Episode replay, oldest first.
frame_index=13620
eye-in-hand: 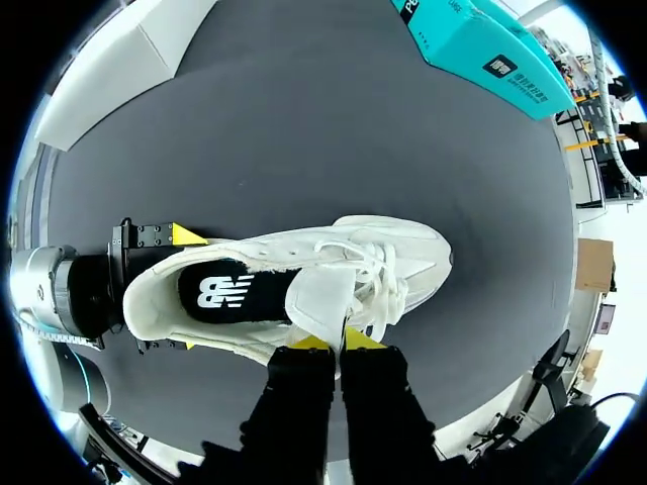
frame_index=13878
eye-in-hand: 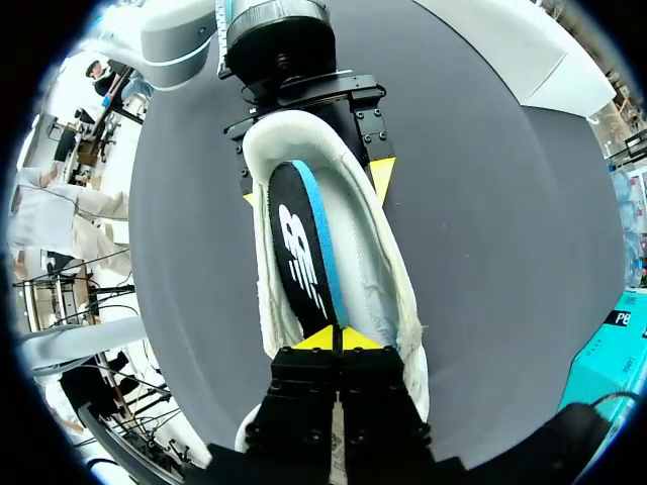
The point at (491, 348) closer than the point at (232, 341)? yes
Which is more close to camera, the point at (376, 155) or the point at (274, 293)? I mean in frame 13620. the point at (274, 293)
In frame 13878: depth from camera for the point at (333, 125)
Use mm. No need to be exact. 197 mm
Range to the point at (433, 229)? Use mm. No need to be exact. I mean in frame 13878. 182 mm
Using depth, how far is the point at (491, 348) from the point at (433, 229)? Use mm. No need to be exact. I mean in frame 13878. 150 mm
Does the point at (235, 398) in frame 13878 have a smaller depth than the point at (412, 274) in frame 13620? no
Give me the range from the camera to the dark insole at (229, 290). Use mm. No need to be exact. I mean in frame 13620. 167 mm
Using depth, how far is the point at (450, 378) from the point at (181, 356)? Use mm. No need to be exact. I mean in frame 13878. 353 mm
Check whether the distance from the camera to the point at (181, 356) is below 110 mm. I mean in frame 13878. no
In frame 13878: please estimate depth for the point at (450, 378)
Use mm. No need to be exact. 173 mm
